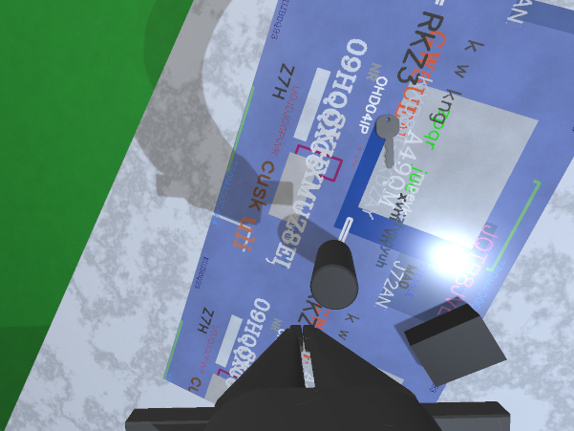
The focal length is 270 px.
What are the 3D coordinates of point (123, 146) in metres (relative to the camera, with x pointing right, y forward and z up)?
(-0.640, 1.057, 0.269)

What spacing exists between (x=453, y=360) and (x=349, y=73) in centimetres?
26.8

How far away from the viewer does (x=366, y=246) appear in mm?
258

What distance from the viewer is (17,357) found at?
132.5 centimetres

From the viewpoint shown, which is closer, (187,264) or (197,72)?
(197,72)

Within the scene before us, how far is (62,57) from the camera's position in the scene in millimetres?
1046

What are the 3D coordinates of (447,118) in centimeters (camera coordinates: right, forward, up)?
(13.7, 23.0, 8.3)

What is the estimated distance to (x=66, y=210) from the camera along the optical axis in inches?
45.22

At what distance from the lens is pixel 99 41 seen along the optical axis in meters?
1.01

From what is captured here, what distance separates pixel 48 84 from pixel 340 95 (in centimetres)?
136.8

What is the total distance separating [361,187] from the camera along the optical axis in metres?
0.25

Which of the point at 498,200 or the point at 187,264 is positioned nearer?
the point at 498,200

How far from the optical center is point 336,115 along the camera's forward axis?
0.24 meters

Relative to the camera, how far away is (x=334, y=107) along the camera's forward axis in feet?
0.80

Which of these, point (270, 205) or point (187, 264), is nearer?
point (270, 205)

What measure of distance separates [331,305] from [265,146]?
0.16 metres

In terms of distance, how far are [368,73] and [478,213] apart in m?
0.16
